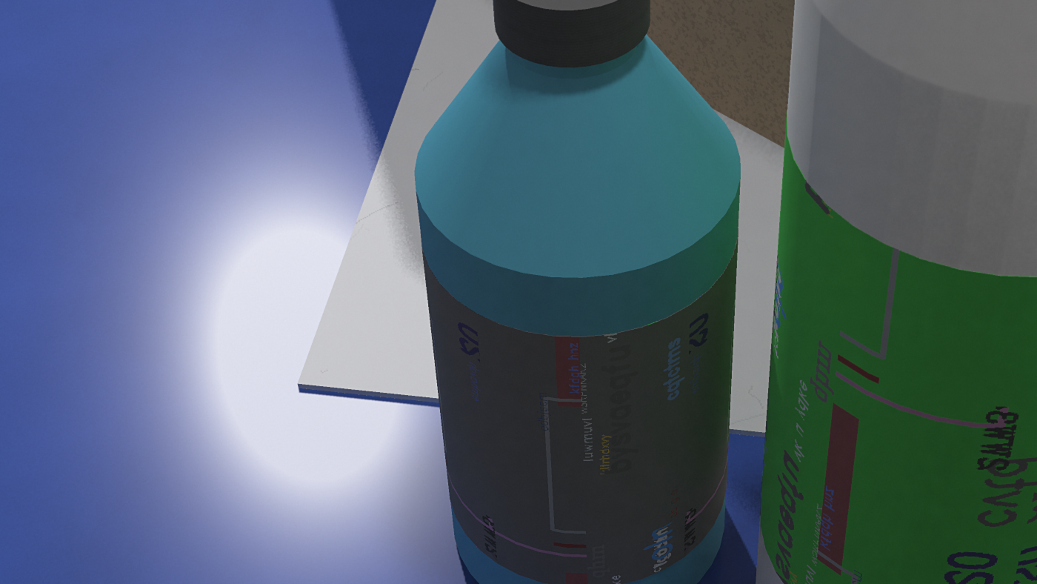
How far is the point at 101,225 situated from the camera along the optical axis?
555mm

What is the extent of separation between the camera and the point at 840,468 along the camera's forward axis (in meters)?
0.36

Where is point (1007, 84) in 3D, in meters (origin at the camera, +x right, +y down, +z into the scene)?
(0.073, -0.031, 0.283)

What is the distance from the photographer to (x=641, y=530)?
1.377 ft

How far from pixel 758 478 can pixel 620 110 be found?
147 millimetres

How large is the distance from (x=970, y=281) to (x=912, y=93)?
0.04 m

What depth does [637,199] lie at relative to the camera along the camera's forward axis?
0.36 metres

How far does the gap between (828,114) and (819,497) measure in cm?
9.1

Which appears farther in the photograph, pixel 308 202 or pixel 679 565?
pixel 308 202

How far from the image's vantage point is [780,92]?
0.55 meters

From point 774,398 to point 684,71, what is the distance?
8.67 inches

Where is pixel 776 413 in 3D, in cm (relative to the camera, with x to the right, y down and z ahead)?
(5.2, 2.4, 37.6)

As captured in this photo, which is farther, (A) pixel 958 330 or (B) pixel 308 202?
(B) pixel 308 202

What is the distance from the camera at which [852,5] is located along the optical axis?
29.5cm

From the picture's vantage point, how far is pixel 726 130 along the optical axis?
0.39 m

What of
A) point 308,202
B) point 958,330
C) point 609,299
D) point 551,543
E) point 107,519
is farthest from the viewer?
point 308,202

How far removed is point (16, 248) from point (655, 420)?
23.6cm

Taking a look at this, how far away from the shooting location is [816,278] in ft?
1.10

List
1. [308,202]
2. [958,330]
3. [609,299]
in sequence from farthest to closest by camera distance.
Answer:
[308,202] > [609,299] > [958,330]

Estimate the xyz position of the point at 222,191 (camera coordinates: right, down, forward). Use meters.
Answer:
(-0.089, -0.030, 0.563)

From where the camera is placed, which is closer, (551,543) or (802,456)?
(802,456)

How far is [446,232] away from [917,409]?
0.325ft

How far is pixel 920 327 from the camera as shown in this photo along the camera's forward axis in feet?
1.05
